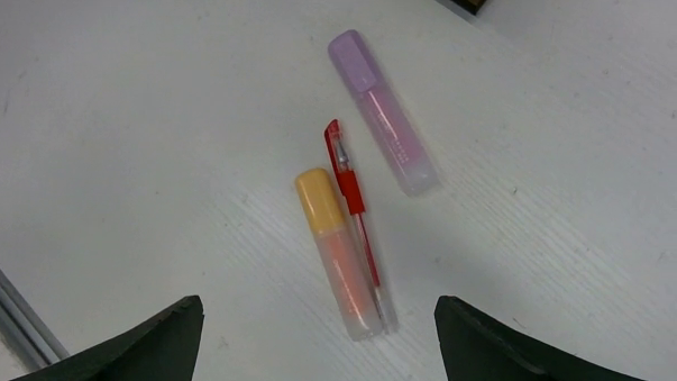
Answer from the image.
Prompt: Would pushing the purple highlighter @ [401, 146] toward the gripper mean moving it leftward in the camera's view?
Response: yes

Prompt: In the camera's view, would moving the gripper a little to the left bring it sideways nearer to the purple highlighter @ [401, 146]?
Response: no

